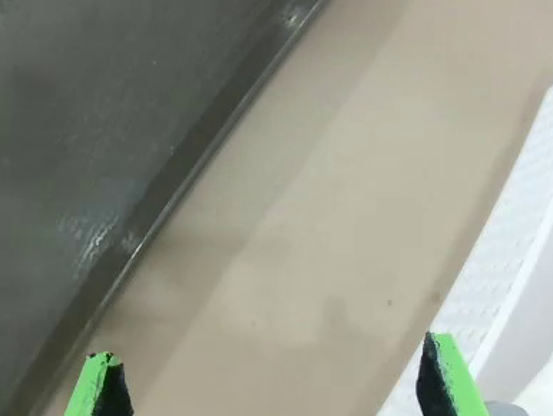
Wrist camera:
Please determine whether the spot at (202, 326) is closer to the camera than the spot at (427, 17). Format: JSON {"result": true}
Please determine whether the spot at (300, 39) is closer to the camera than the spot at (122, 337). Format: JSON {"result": false}
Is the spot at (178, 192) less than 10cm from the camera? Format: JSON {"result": false}
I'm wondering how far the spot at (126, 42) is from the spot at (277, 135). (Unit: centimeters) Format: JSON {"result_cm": 9}
